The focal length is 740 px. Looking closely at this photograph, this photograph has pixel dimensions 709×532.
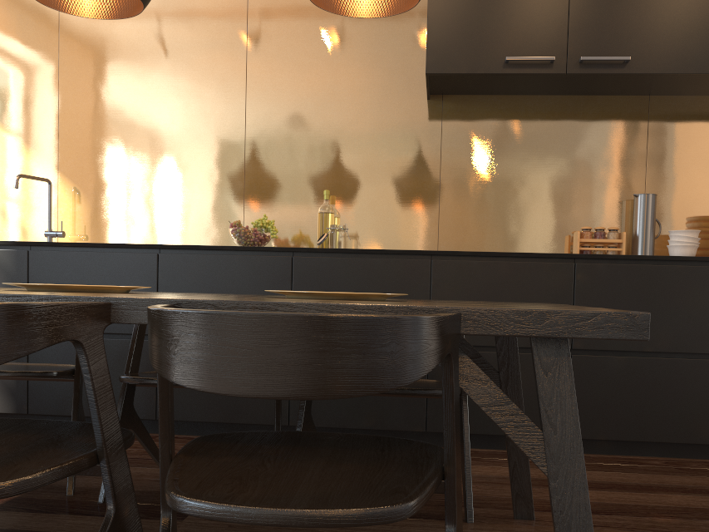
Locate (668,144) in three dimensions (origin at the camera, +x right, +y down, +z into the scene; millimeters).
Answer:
(1638, -632, 3862)

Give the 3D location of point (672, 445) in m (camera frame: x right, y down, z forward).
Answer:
(1.40, 0.79, 3.17)

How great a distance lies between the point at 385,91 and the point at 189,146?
112 cm

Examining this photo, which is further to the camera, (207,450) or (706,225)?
(706,225)

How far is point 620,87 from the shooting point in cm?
376

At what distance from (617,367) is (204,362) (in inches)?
102

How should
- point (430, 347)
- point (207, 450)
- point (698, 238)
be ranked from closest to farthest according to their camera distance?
point (430, 347) < point (207, 450) < point (698, 238)

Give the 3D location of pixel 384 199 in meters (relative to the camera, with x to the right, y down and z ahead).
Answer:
(0.16, -0.35, 4.02)

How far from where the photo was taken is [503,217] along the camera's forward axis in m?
3.95

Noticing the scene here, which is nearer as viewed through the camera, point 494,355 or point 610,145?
point 494,355

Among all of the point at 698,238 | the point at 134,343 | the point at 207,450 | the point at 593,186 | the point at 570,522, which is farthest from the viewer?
the point at 593,186

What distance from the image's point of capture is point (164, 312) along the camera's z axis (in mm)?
1014

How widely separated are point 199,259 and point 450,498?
7.84 feet

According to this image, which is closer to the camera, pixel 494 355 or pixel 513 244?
pixel 494 355

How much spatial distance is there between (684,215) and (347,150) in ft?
5.93

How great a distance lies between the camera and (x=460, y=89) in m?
3.89

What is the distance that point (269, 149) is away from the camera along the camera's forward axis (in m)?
4.11

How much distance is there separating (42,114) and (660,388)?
11.7ft

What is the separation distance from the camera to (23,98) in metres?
4.28

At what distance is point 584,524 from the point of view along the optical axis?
1214 millimetres

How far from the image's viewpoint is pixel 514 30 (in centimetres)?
351

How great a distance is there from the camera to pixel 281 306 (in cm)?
126

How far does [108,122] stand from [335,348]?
364cm
